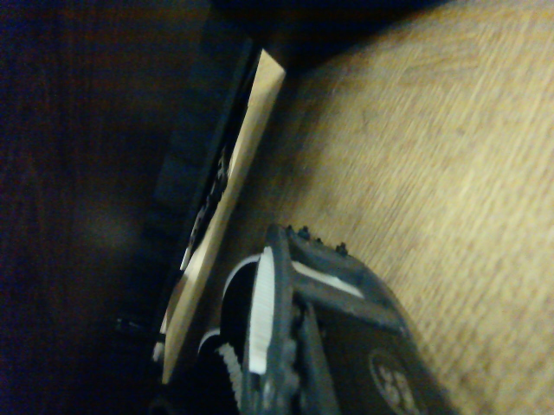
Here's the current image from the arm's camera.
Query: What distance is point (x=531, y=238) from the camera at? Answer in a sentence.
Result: Point (x=531, y=238) has a depth from the camera of 5.3 centimetres.
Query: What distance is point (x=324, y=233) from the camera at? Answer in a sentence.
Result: Point (x=324, y=233) has a depth from the camera of 11.7 centimetres.
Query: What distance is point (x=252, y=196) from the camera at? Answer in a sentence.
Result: Point (x=252, y=196) has a depth from the camera of 24.5 centimetres.
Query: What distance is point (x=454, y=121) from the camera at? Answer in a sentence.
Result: Point (x=454, y=121) has a depth from the camera of 7.8 centimetres.
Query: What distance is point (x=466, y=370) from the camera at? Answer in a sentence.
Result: Point (x=466, y=370) has a depth from the camera of 5.6 centimetres.
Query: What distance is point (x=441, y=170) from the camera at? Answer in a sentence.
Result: Point (x=441, y=170) has a depth from the camera of 7.6 centimetres.
